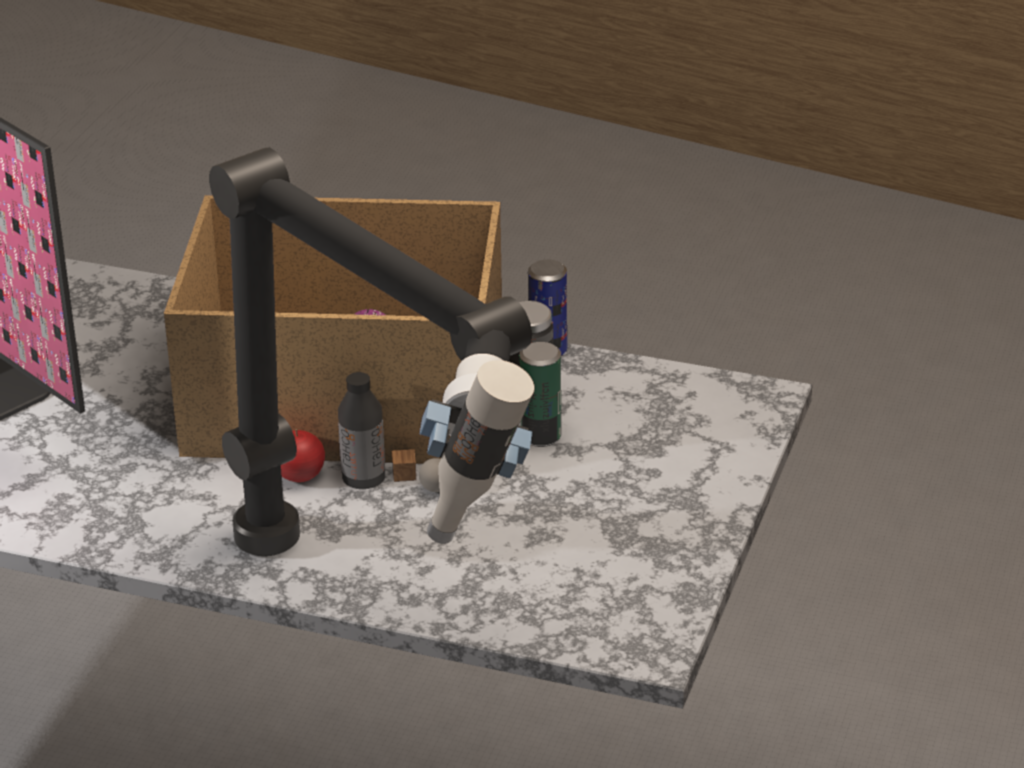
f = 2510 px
(1) Find the depth of point (410, 297). (Unit: m) Answer in a sentence.
Solution: It's 2.76 m away.
(2) Ranking the bottle near (479, 442) and the can near (545, 393) by distance from the camera, which comes out farther? Answer in a sentence.
Solution: The can is the more distant one.
(3) Work out whether point (835, 661) or point (598, 351) is the more distant one. Tell me briefly.
Solution: Farther: point (835, 661)
